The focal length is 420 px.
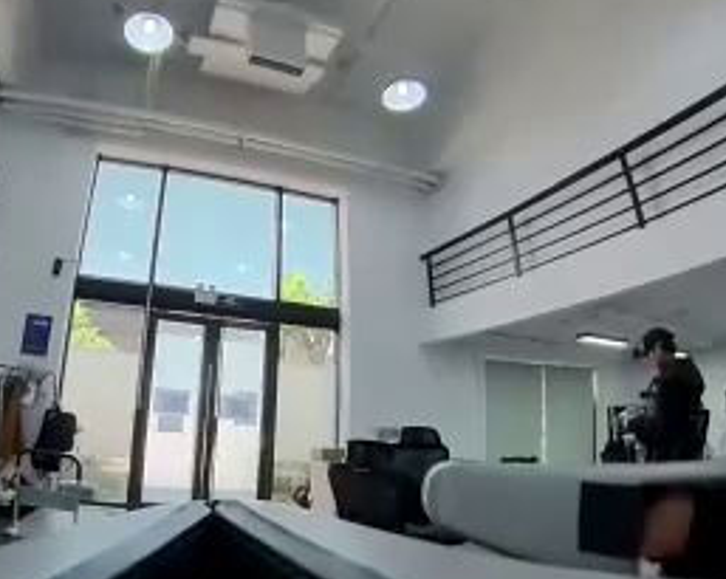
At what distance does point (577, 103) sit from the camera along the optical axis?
15.516 ft

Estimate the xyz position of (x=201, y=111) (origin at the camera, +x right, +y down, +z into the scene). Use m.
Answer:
(-2.071, -2.481, 5.260)

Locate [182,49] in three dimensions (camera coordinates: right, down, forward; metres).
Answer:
(-2.193, -3.250, 4.831)

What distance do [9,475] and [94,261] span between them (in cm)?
272.8

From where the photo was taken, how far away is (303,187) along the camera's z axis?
246.70 inches

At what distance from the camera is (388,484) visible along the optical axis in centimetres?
238.4

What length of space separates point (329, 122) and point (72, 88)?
378.4 cm

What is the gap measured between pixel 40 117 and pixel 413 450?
5.558m

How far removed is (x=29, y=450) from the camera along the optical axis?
2813 mm

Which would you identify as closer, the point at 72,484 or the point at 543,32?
the point at 72,484

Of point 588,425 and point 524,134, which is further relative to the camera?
point 588,425

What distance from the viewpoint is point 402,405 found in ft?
19.673

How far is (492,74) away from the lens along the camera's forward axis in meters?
5.775

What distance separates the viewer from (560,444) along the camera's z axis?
7496mm

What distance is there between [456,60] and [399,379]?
466.2 centimetres

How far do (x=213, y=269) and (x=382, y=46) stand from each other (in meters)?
3.926

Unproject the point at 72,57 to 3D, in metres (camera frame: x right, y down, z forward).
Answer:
(-3.739, -3.303, 4.442)

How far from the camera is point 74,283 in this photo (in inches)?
159.76

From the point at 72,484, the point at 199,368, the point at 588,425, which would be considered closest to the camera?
the point at 72,484

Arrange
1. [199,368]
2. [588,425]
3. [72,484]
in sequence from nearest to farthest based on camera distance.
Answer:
[72,484] → [199,368] → [588,425]

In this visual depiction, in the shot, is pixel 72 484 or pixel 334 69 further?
pixel 334 69

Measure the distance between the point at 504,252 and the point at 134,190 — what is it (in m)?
4.882

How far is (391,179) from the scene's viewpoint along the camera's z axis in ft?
22.027
